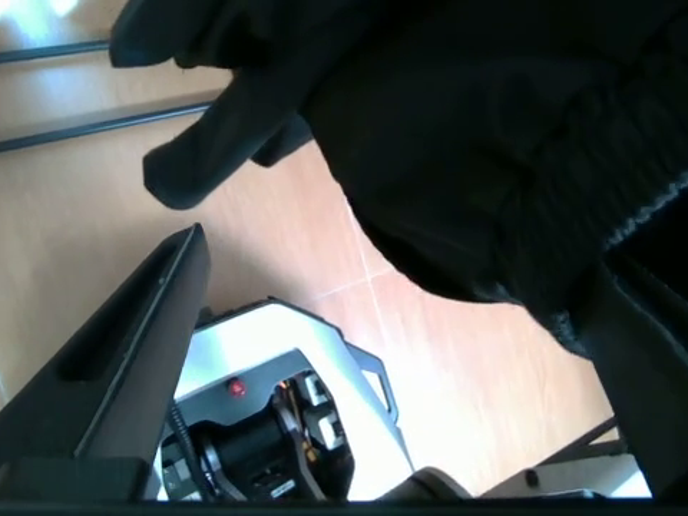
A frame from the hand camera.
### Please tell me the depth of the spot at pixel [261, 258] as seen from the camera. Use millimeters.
About 1131 millimeters

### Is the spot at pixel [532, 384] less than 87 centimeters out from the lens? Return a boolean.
False

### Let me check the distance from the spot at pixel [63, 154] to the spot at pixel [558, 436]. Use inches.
About 63.4 inches

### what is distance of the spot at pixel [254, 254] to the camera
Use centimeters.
About 112.5 centimeters

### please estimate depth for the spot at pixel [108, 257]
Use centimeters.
About 98.8 centimeters

